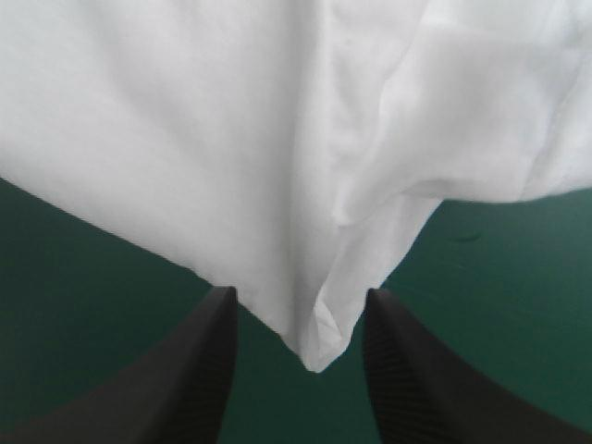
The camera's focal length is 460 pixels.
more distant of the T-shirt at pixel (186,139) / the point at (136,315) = the point at (136,315)
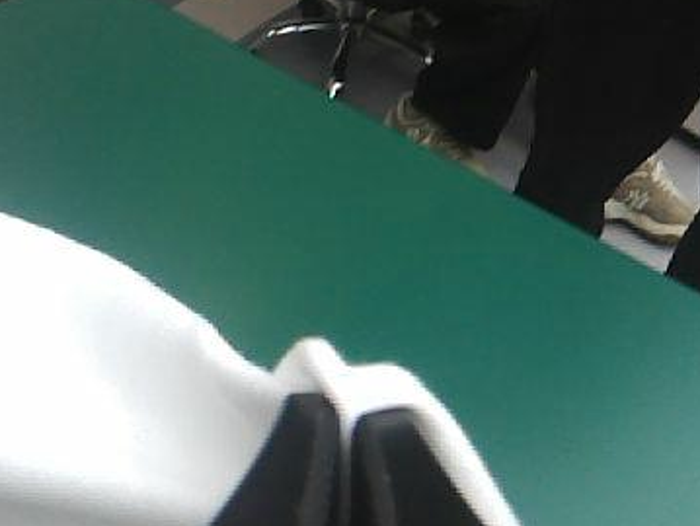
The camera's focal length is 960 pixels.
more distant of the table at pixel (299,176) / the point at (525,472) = the table at pixel (299,176)
